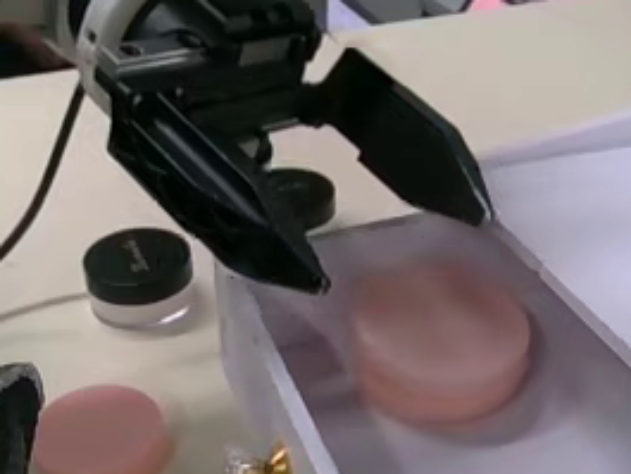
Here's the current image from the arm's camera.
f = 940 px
Question: What's farther from the viewpoint: the round pink makeup sponge at pixel (x=105, y=439) or the pink compact at pixel (x=439, y=327)?
Answer: round pink makeup sponge

Question: Can the hand, opened 10 cm, get around the pink compact at pixel (x=439, y=327)?
Answer: Yep

